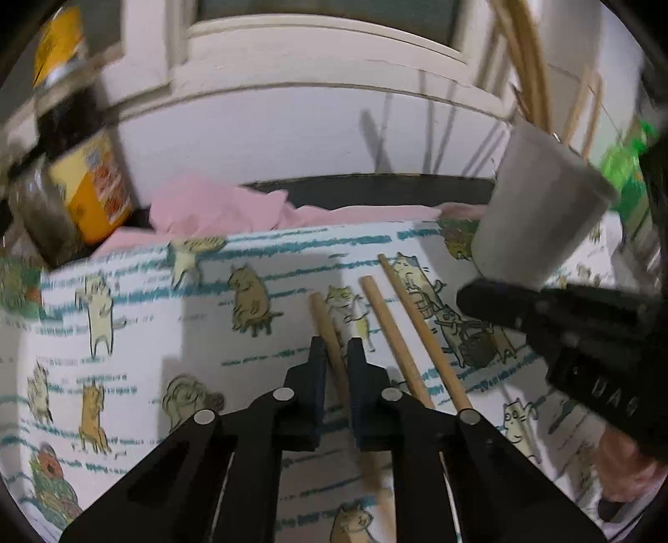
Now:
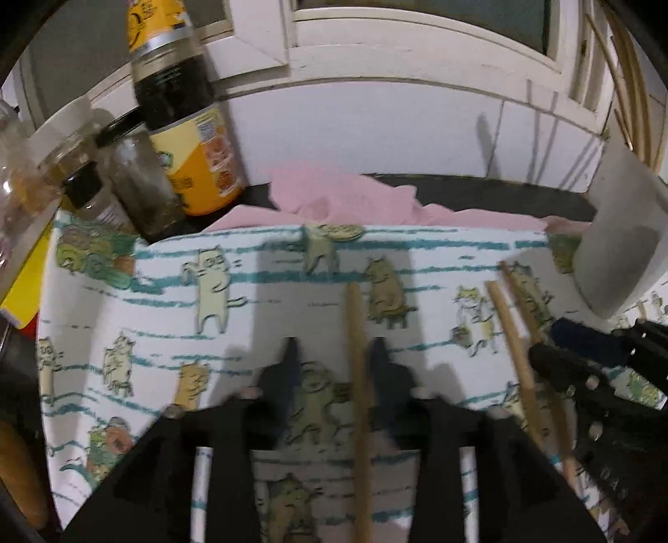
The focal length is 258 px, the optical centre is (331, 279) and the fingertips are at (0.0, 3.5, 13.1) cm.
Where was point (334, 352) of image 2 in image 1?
[203, 364]
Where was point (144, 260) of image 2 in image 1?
[47, 290]
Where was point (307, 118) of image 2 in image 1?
[189, 135]
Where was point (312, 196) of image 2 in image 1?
[183, 213]
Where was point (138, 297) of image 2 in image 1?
[45, 327]
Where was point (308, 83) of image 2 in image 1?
[193, 98]
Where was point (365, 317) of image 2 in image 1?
[231, 326]
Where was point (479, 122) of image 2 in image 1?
[363, 118]
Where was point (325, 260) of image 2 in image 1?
[190, 274]
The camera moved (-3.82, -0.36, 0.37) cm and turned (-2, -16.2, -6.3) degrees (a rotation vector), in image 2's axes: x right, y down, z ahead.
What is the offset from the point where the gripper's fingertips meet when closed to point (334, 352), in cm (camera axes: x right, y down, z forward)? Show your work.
Same point in image 1: (203, 364)
Lens distortion: too large to triangulate
Depth ≈ 13.1 cm
Right of the camera = (x - centre x) · depth / focal length = (334 - 331) · 13.1 / 258 = 0.2 cm
Down from the camera = (y - centre y) · depth / focal length = (352 - 279) · 13.1 / 258 = 3.7 cm
From the fingertips = (right, down, depth) - fingertips = (0.2, 3.7, 13.1) - (0.0, 3.5, 13.1) = (0.2, 0.2, 0.0) cm
Would the fingertips close on that exact spot? yes
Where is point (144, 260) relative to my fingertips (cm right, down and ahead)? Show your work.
Same point in image 1: (47, 290)
Lens distortion: too large to triangulate
Depth ≈ 14.4 cm
Right of the camera ≈ -13.0 cm
Down from the camera ≈ -1.3 cm
From the fingertips = (right, down, depth) - fingertips = (-13.0, -1.3, 14.4) - (0.0, 3.5, 13.1) = (-13.0, -4.8, 1.3) cm
Would the fingertips close on that exact spot? no
